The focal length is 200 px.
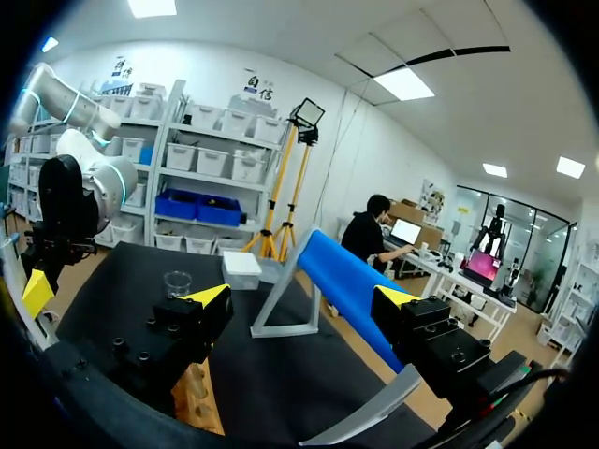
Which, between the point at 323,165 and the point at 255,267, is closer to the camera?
the point at 255,267

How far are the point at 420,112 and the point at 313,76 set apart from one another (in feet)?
5.581

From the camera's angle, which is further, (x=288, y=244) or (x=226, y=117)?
(x=288, y=244)

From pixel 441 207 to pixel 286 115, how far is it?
443.5 centimetres

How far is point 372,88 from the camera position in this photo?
86.11 inches

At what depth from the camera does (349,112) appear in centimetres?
255.6

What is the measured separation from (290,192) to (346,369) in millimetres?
2292

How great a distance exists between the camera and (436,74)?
1304 mm

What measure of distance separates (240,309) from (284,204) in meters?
2.103

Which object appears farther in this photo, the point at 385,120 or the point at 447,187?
the point at 447,187

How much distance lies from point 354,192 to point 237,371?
2926mm

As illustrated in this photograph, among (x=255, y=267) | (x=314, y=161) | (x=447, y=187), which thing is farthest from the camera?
(x=447, y=187)

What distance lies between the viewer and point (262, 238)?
1.869 m

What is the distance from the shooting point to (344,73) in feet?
6.566

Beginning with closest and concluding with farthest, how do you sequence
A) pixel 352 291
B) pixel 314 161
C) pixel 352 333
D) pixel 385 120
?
pixel 352 291
pixel 352 333
pixel 314 161
pixel 385 120

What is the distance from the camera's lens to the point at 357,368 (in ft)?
1.081

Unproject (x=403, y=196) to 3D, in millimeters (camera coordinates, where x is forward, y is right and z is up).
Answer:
(3499, 1960, 441)

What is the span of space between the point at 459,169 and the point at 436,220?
5.202 ft

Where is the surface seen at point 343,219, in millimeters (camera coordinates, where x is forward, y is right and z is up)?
(2486, 514, 2)

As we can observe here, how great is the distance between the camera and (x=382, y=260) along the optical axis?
1.527 m

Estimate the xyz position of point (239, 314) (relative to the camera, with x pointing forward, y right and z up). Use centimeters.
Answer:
(43.2, -16.0, -23.7)

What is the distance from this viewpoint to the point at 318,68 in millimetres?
2040

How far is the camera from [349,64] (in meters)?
1.756
